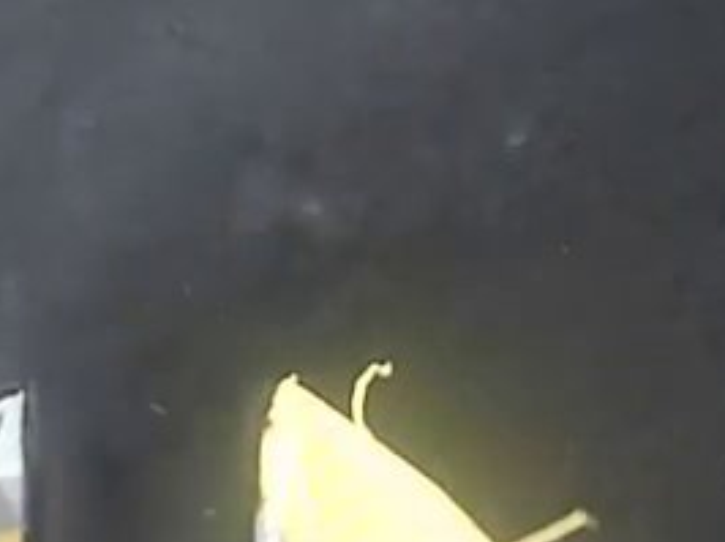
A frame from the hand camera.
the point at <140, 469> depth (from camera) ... 13.5 cm
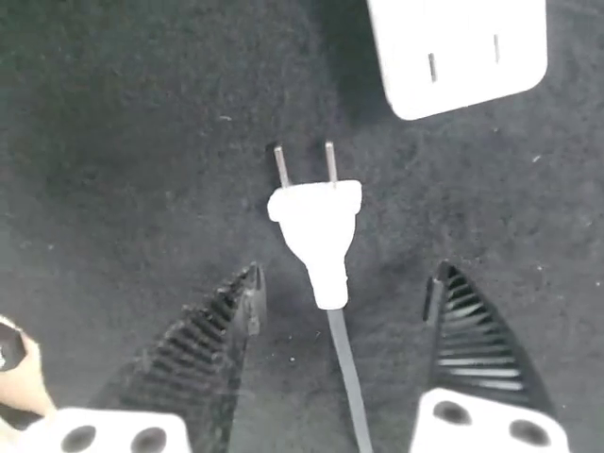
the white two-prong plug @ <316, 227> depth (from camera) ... 11.7 cm
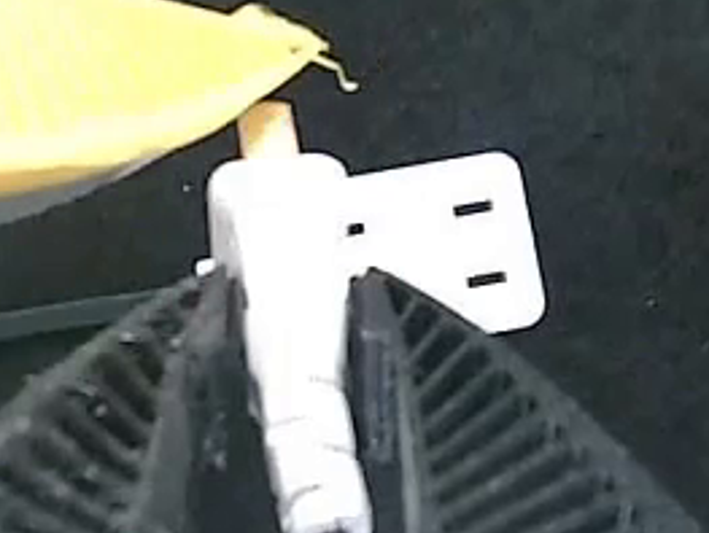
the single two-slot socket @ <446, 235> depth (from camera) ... 20.2 cm
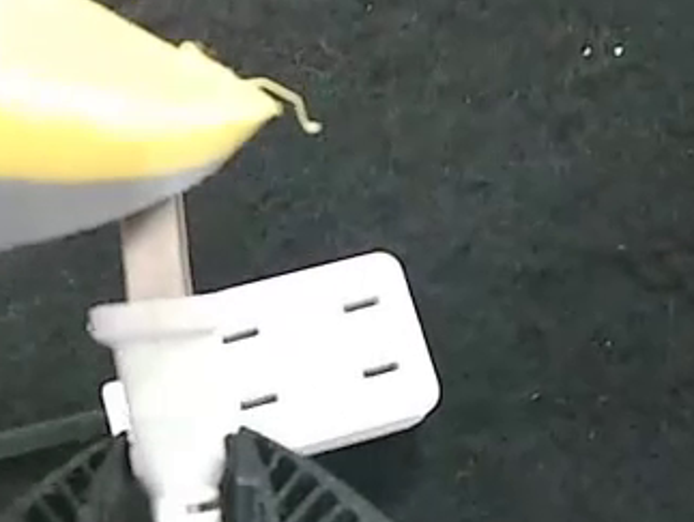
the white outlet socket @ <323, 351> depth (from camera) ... 16.8 cm
